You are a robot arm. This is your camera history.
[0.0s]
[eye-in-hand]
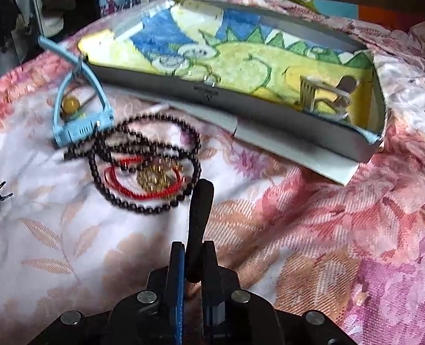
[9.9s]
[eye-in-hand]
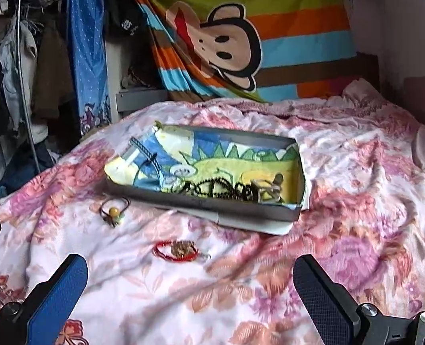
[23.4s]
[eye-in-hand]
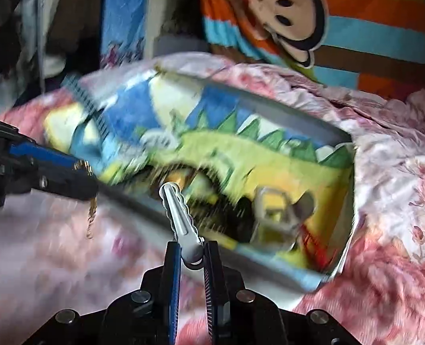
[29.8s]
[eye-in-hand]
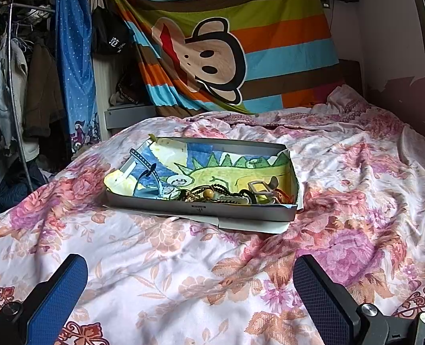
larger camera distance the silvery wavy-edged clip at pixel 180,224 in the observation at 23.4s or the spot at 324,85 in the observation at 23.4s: the spot at 324,85 in the observation at 23.4s
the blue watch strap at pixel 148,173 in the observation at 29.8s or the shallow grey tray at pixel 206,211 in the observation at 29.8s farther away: the blue watch strap
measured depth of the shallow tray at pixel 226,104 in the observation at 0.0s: 21.6 cm
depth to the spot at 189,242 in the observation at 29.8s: 36.1 cm
